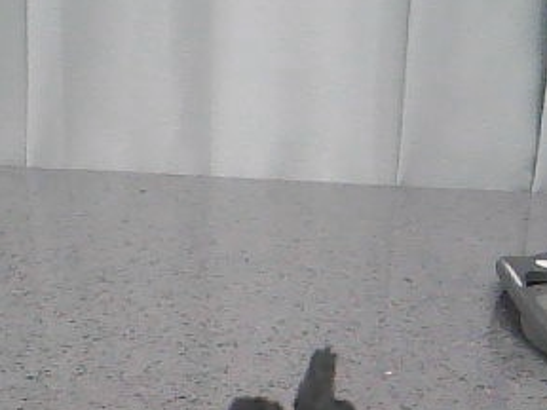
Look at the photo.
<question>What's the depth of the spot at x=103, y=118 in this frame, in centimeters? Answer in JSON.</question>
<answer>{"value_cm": 80.2}</answer>
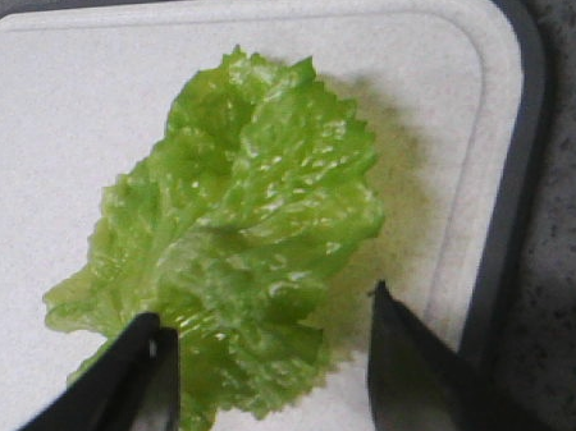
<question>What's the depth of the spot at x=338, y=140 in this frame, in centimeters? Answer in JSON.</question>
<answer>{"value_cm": 16.1}</answer>
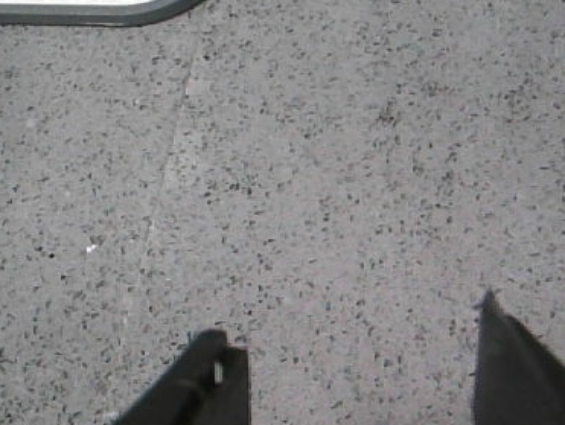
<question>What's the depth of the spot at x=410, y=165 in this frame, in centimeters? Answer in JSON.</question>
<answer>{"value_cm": 27.4}</answer>
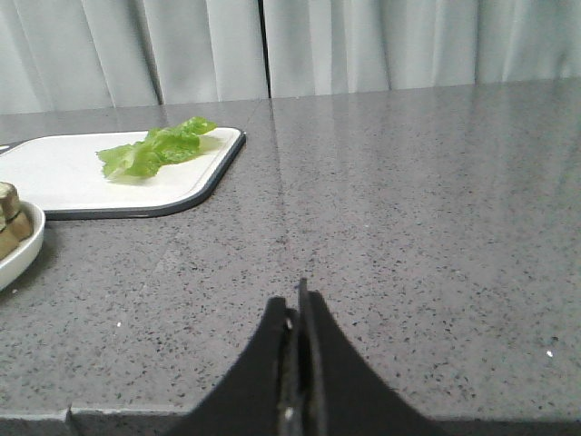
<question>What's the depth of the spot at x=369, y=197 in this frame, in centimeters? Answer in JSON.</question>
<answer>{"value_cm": 38.0}</answer>
